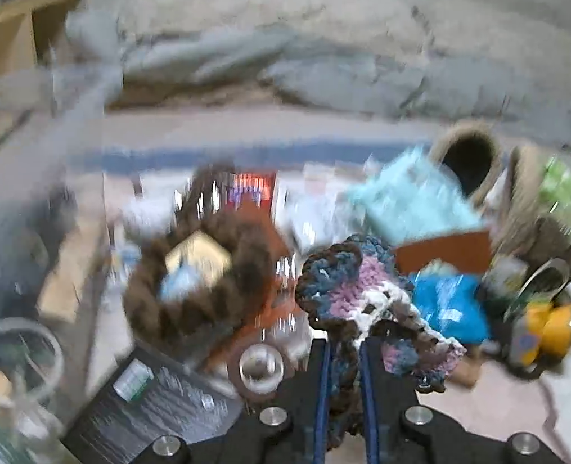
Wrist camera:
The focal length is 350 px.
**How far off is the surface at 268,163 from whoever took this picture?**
Depth: 46.9 cm.

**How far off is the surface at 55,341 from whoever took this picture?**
Depth: 21.1 cm.

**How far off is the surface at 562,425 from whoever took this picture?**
Depth: 19.2 cm.

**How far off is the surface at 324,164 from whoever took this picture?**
Depth: 46.8 cm.

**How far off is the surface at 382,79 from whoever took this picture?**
Depth: 63.6 cm.

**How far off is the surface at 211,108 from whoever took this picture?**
Depth: 67.0 cm.

